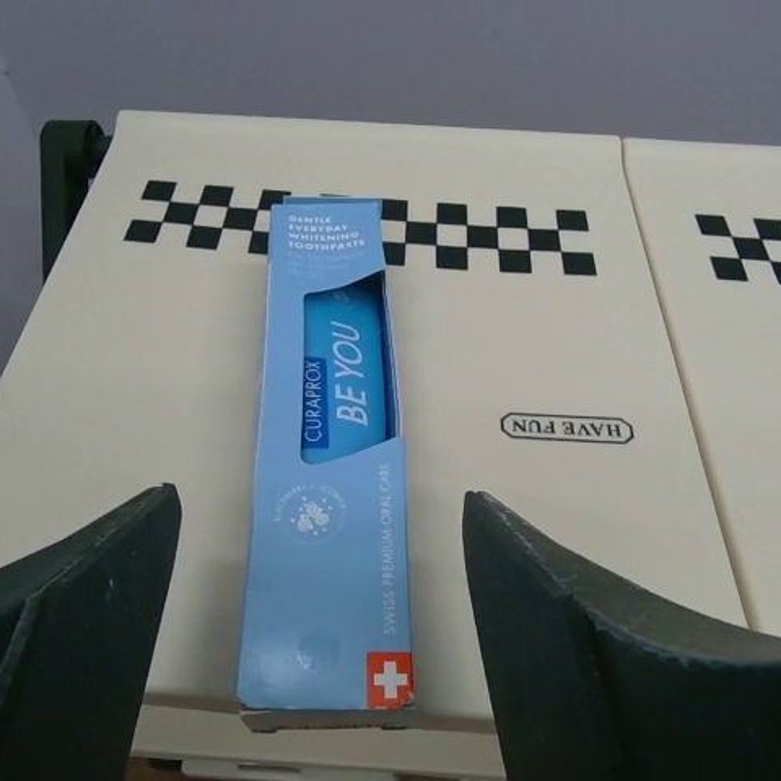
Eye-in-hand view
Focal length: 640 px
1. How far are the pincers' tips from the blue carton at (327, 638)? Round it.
3 centimetres.
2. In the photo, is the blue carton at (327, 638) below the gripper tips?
Yes.
